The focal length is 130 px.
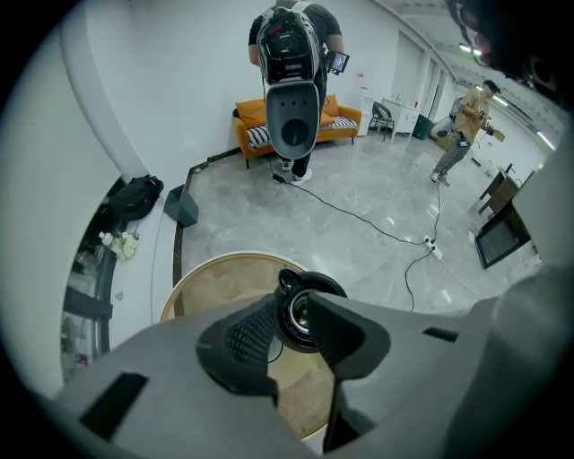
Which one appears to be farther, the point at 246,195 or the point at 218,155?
the point at 218,155

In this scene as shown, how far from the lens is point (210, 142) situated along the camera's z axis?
160.1 centimetres

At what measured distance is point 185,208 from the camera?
97.9cm

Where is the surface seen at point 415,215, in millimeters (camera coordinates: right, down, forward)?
(1231, -123, 1035)

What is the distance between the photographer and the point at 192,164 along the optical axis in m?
1.69

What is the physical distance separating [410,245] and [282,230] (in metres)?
1.04

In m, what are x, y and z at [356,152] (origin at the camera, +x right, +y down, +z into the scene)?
(1.001, -1.127, 1.748)

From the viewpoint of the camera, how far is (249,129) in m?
1.46

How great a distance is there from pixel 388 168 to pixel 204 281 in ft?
7.30

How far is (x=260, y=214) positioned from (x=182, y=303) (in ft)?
2.88

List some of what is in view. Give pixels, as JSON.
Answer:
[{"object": "teapot", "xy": [302, 324]}]

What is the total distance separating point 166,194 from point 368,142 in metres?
3.04

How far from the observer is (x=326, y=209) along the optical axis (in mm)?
1138

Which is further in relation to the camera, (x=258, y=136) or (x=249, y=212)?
(x=258, y=136)

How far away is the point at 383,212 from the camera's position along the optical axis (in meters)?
1.08

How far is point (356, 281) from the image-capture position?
78.1 centimetres

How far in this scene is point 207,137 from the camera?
5.046 ft

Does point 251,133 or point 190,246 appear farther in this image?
point 251,133
